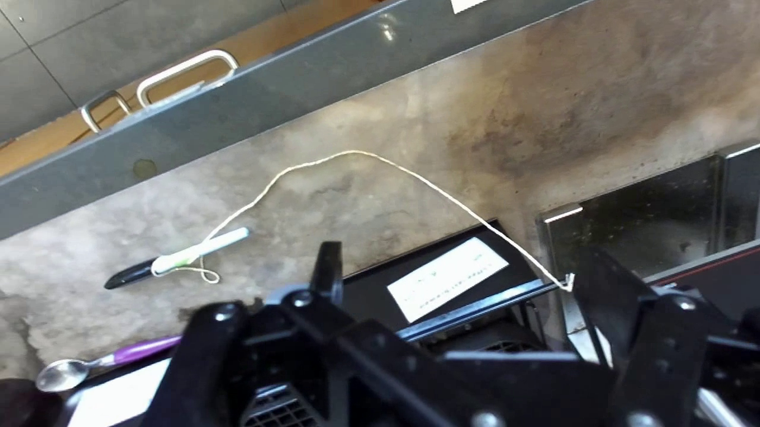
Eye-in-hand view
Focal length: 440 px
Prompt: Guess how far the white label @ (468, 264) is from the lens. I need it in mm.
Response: Approximately 380 millimetres.

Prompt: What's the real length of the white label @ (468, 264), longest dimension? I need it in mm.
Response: Approximately 95 millimetres.

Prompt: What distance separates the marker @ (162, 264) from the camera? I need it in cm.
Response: Approximately 39.2 centimetres.

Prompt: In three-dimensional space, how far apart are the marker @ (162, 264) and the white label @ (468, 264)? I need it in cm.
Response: Approximately 27.3 centimetres.

